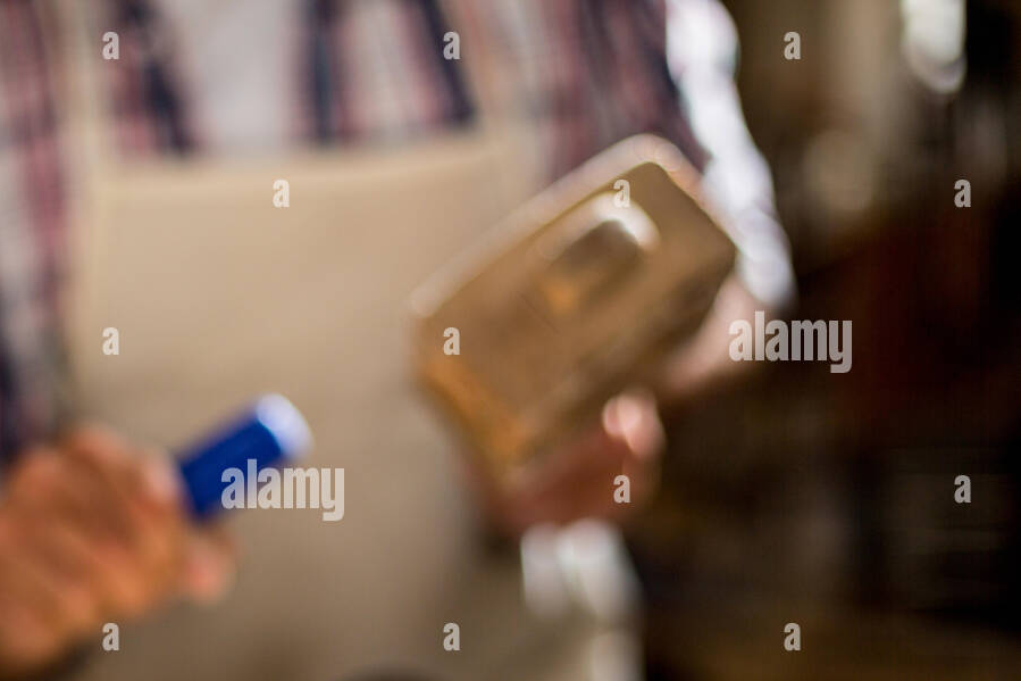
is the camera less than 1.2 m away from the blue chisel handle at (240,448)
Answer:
Yes.
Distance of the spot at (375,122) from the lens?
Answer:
Roughly 1.22 m.
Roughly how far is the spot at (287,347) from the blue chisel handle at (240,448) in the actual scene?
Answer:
Roughly 0.33 m.
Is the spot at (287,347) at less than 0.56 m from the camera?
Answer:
No.
